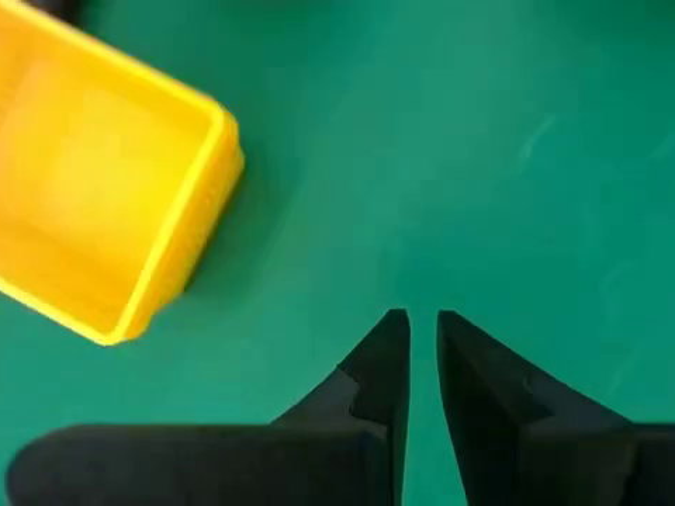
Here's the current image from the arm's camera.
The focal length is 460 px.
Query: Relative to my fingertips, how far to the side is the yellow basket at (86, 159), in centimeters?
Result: I'd say 17.3 centimeters to the left.
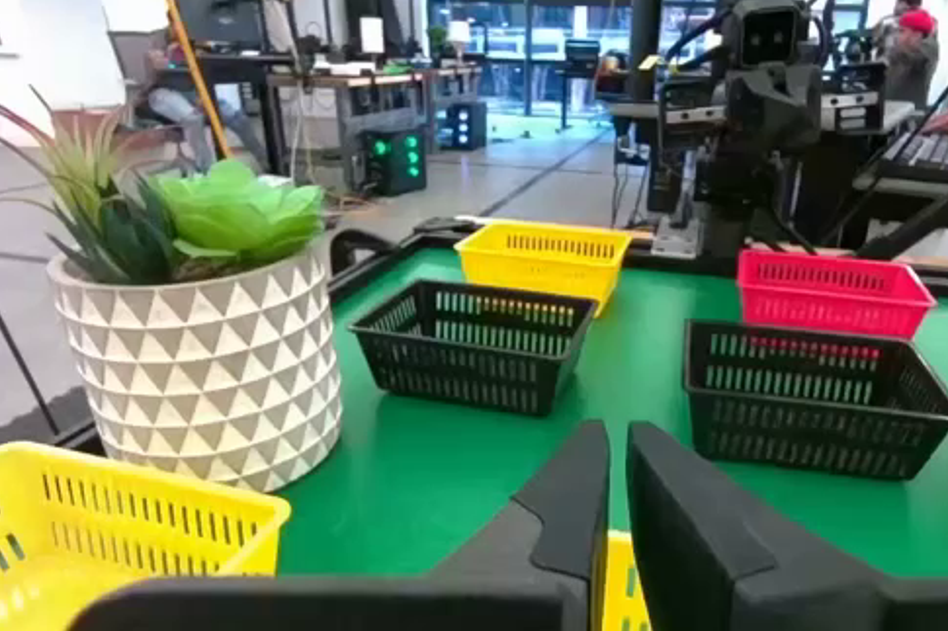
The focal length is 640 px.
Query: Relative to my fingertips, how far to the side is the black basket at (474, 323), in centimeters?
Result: I'd say 8.3 centimeters to the left.
